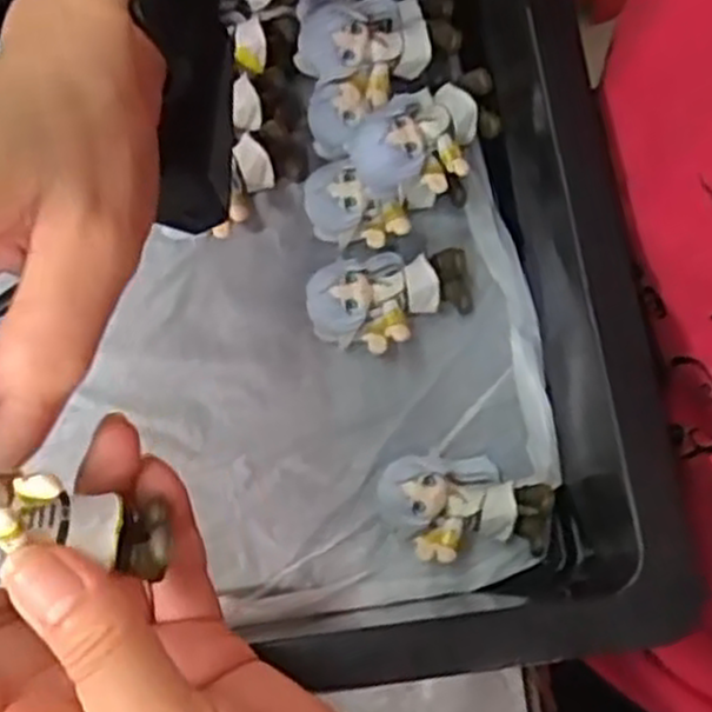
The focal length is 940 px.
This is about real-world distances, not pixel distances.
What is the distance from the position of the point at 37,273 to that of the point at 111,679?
0.289 feet

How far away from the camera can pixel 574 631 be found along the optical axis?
264mm

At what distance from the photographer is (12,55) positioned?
0.235 meters

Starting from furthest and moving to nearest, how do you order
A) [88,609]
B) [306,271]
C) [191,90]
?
1. [306,271]
2. [191,90]
3. [88,609]

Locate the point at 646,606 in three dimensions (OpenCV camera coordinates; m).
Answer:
(0.083, 0.071, 0.264)

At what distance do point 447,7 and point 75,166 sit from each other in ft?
0.704

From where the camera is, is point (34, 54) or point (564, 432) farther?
point (564, 432)

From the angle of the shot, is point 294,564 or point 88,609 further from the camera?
point 294,564

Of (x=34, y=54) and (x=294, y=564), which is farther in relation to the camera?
(x=294, y=564)

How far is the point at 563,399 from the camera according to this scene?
34.8cm

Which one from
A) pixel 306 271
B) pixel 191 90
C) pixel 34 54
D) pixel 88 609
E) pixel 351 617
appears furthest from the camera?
pixel 306 271

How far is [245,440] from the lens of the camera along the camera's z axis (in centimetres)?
36.2

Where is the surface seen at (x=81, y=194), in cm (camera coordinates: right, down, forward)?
(-6.1, -3.6, 21.1)

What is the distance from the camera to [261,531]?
0.354m

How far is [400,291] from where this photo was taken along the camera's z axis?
355 mm

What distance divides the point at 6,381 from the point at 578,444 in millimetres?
213

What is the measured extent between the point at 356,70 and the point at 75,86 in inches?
5.96

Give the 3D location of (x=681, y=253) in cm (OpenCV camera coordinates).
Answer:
(10.0, -3.1, 28.5)

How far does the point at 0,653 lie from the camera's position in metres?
0.228

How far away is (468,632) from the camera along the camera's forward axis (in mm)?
267

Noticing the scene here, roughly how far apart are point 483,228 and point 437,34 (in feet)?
0.252

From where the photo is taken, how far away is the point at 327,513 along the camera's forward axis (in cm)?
35.6

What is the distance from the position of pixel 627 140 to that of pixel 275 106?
15.2 cm
